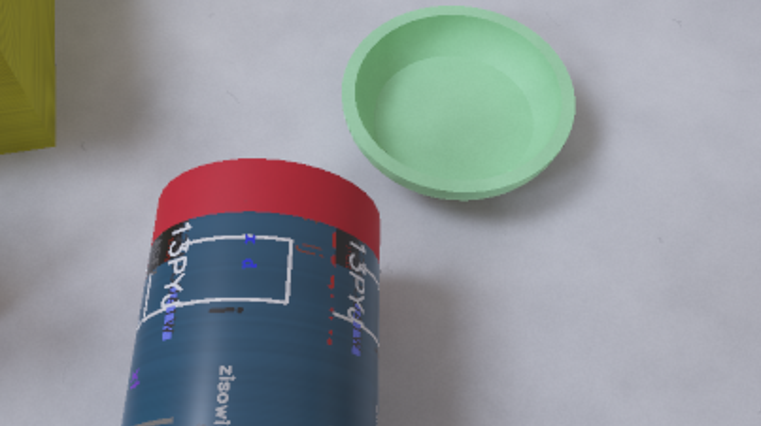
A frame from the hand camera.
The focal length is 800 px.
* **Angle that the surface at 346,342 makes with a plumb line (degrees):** 41
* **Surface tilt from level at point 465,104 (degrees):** 0
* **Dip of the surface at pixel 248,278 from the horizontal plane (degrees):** 1
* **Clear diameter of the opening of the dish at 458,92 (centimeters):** 6.7
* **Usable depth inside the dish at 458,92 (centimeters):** 1.4
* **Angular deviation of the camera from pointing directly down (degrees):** 30
